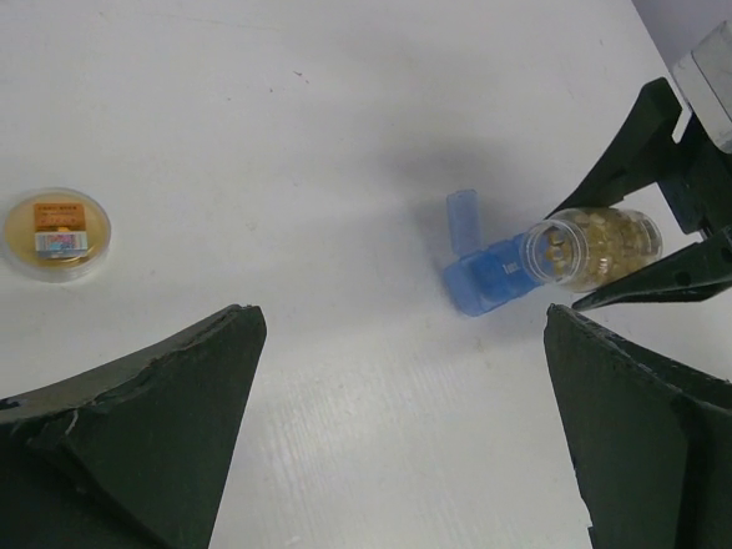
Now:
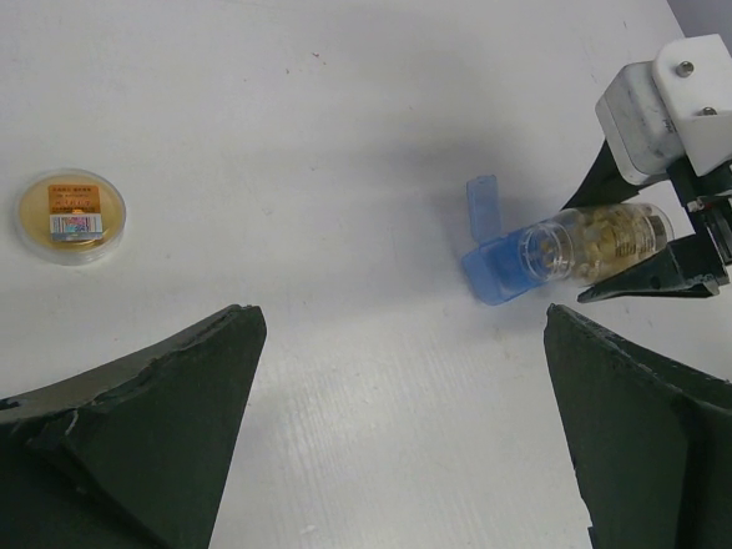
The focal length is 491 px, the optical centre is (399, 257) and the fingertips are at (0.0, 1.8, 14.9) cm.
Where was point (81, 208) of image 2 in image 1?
[67, 226]
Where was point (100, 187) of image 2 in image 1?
[85, 205]
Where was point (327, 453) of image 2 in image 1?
[311, 464]
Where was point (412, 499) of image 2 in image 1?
[396, 509]
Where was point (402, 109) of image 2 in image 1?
[383, 124]
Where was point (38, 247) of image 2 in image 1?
[23, 265]
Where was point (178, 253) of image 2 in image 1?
[163, 269]
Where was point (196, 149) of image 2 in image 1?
[180, 166]
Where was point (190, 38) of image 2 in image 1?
[174, 58]
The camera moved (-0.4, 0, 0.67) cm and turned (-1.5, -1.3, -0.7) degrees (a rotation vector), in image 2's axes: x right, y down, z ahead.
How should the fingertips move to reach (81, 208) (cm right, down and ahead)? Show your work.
Same point in image 1: (67, 226)
Lens distortion: small
Without the rotation = (67, 226) rotated by (1.5, 1.3, 0.7) degrees = (83, 210)
Parallax in x = 83 - 81 = 2 px, too small to triangulate
Depth: about 20.2 cm
Right of the camera: about -13.3 cm
Down from the camera: about -2.0 cm
Offset = (right, down, depth) - fingertips = (-13.3, -2.0, 20.2) - (0.0, 1.8, 14.9) = (-13.3, -3.8, 5.3) cm
Would closing now pinch that exact spot? no
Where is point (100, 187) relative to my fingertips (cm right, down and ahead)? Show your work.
Same point in image 1: (85, 205)
Lens distortion: small
Without the rotation = (85, 205) rotated by (1.5, 1.3, 0.7) degrees = (100, 189)
Parallax in y = 189 - 187 = 2 px, too small to triangulate
Depth: about 21.0 cm
Right of the camera: about -13.0 cm
Down from the camera: about -3.0 cm
Offset = (right, down, depth) - fingertips = (-13.0, -3.0, 21.0) - (0.0, 1.8, 14.9) = (-13.0, -4.8, 6.1) cm
Would closing now pinch that exact spot? no
